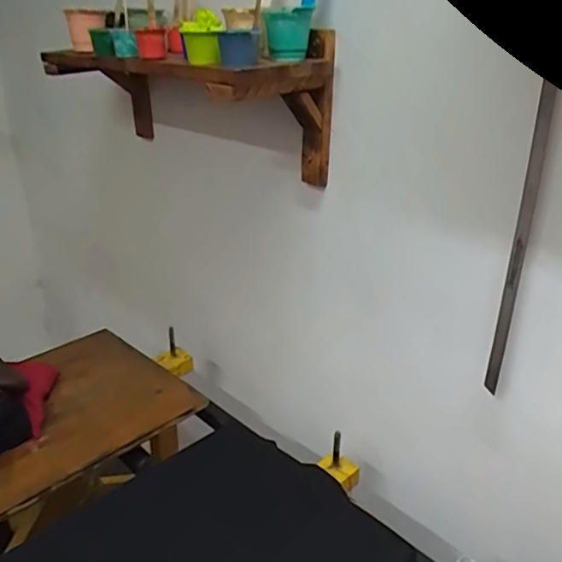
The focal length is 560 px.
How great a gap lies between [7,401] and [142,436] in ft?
0.791

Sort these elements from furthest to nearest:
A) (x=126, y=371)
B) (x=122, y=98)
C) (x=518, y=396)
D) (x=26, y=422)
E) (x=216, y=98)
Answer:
1. (x=122, y=98)
2. (x=126, y=371)
3. (x=26, y=422)
4. (x=518, y=396)
5. (x=216, y=98)

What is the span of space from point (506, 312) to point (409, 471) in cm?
49.2

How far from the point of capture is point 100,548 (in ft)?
2.621

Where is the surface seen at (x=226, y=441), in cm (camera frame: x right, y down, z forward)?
(-9.4, 28.0, 97.6)

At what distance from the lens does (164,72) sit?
2.888ft

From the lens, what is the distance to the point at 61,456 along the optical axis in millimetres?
999

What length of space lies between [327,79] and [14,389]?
769 mm

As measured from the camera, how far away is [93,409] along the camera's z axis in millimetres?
1112

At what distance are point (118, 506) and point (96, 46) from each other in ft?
2.762

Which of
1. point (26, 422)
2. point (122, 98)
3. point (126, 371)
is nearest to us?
point (26, 422)

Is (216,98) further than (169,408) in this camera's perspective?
No

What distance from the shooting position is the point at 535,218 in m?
0.710

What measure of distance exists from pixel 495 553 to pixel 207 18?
1027 millimetres

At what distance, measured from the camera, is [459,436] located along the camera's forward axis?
104.1cm

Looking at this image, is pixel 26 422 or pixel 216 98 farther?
pixel 26 422

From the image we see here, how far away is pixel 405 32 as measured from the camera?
99.5cm

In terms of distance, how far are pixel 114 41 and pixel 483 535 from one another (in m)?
1.121

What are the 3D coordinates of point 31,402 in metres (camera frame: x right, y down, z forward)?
(-0.450, 0.219, 1.011)

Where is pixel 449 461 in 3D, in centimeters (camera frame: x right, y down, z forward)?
(31.9, 34.1, 106.1)

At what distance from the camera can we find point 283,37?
2.738 ft

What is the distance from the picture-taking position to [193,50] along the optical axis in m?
0.876
